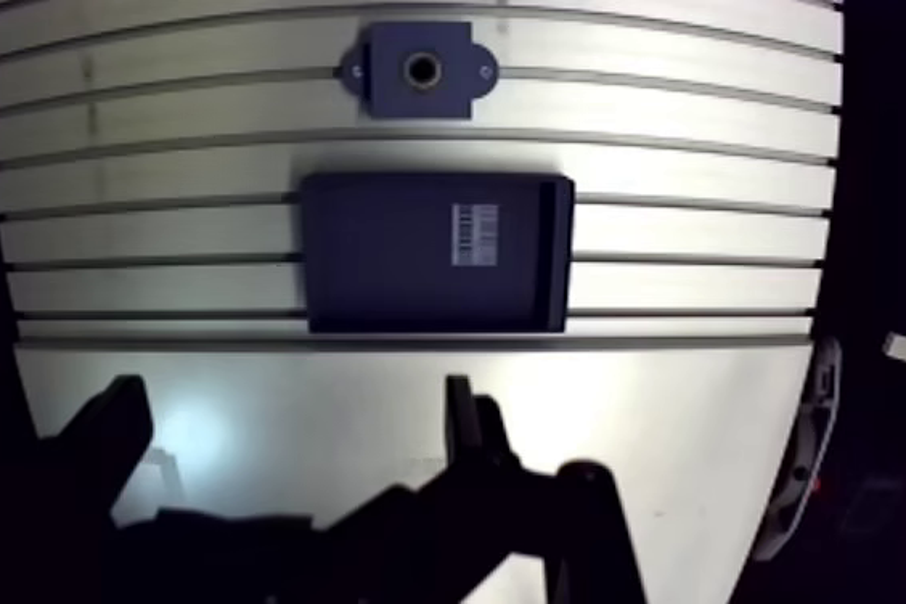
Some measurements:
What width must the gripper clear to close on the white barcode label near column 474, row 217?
3.8 cm

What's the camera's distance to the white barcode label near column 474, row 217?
48.4 cm

